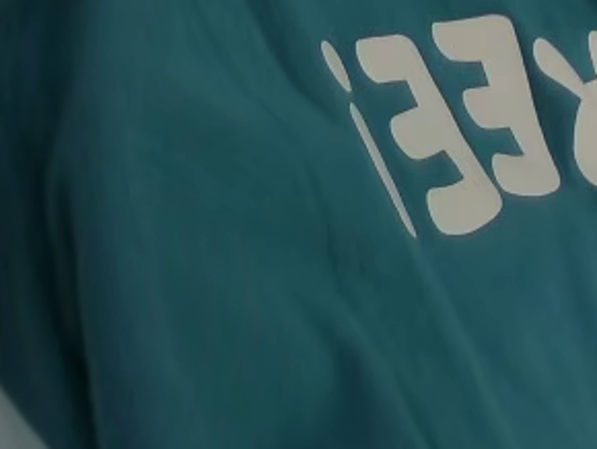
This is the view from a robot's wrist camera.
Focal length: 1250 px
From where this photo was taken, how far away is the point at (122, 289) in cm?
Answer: 20.3cm
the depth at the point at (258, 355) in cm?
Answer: 23.2cm
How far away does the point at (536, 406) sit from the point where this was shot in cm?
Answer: 30.4cm
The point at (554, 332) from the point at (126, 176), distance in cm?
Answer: 15.2cm
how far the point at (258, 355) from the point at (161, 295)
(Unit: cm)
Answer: 2.9cm
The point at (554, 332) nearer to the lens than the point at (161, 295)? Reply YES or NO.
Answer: NO
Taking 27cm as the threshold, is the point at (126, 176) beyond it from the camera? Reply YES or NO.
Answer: NO
